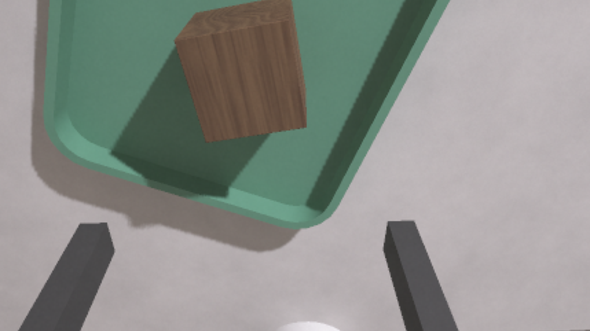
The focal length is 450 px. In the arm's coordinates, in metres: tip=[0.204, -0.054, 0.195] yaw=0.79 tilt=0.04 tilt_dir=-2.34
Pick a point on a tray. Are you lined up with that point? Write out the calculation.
Tray: at (142, 83)
Going straight down, the gripper lands at: (267, 100)
Offset right in the image ~ -0.083 m
Offset up in the image ~ -0.012 m, after correcting for the viewing angle (in raw pixels, the point is above the landing spot)
Image right, in the arm's axes = (cos(yaw), sin(yaw)) = (cos(0.79), sin(0.79)) = (0.704, 0.710)
Image up, in the arm's axes = (-sin(yaw), cos(yaw)) = (-0.710, 0.704)
Move = offset right * image right + offset up * image up = -0.083 * (0.704, 0.710) + (-0.012) * (-0.710, 0.704) = (-0.050, -0.067) m
Goal = tip + move = (0.204, -0.054) + (-0.050, -0.067) = (0.154, -0.121) m
Length of the move = sqrt((-0.050)**2 + (-0.067)**2) = 0.084 m
Lined up (within 0.02 m)? 0.084 >= 0.02, so no
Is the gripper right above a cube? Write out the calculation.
Cube: at (245, 69)
Going straight down, the gripper lands at: (267, 100)
Offset right in the image ~ -0.011 m
Offset up in the image ~ 0.016 m
Image right, in the arm's axes = (cos(yaw), sin(yaw)) = (cos(0.79), sin(0.79)) = (0.704, 0.710)
Image up, in the arm's axes = (-sin(yaw), cos(yaw)) = (-0.710, 0.704)
Move = offset right * image right + offset up * image up = -0.011 * (0.704, 0.710) + 0.016 * (-0.710, 0.704) = (-0.019, 0.003) m
Goal = tip + move = (0.204, -0.054) + (-0.019, 0.003) = (0.185, -0.051) m
Length of the move = sqrt((-0.019)**2 + 0.003**2) = 0.019 m
Lined up (within 0.02 m)? 0.019 < 0.02, so yes
